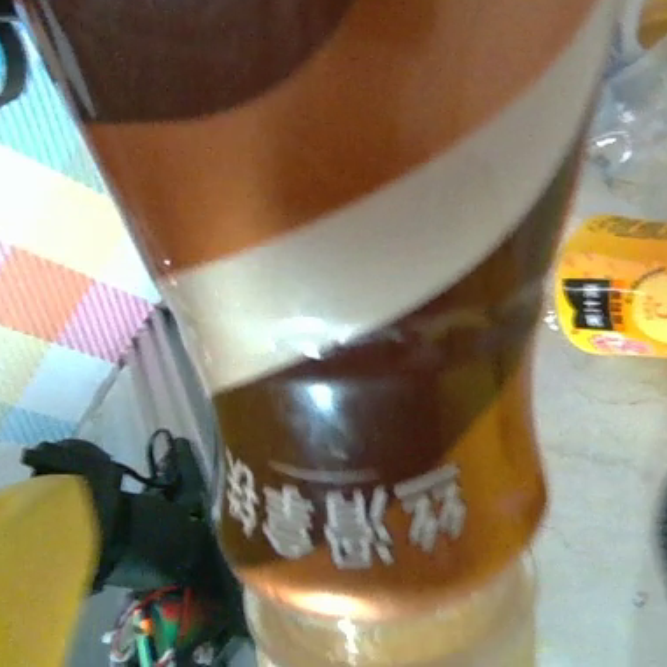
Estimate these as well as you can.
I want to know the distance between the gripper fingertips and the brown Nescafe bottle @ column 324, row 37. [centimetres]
Approximately 6.5 cm
